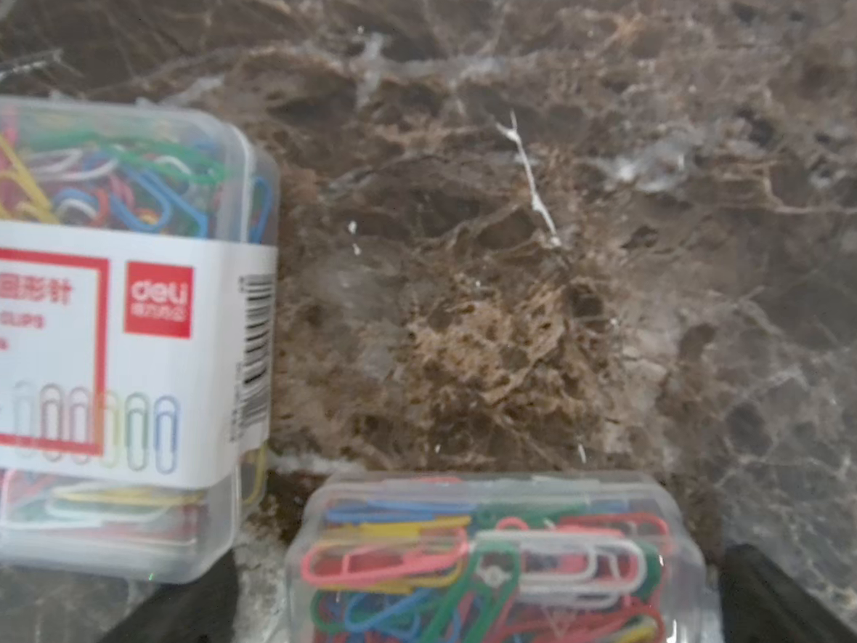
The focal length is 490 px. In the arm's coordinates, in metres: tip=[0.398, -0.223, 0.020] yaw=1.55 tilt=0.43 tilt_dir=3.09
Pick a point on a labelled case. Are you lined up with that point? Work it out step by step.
Labelled case: at (66, 170)
Going straight down, the gripper lands at: (475, 574)
Error right in the picture ≈ -0.060 m
Error up in the picture ≈ 0.070 m
Picture right, in the arm's axes = (cos(yaw), sin(yaw)) = (cos(1.55), sin(1.55)) = (0.021, 1.000)
Picture up, in the arm's axes = (-sin(yaw), cos(yaw)) = (-1.000, 0.021)
Move = error right × picture right + error up × picture up = -0.060 × (0.021, 1.000) + 0.070 × (-1.000, 0.021) = (-0.071, -0.059) m
Target = tip + move = (0.398, -0.223) + (-0.071, -0.059) = (0.327, -0.282) m
Distance to move = √((-0.071)² + (-0.059)²) = 0.092 m
Lined up (within 0.02 m)? 0.092 ≥ 0.02, so no
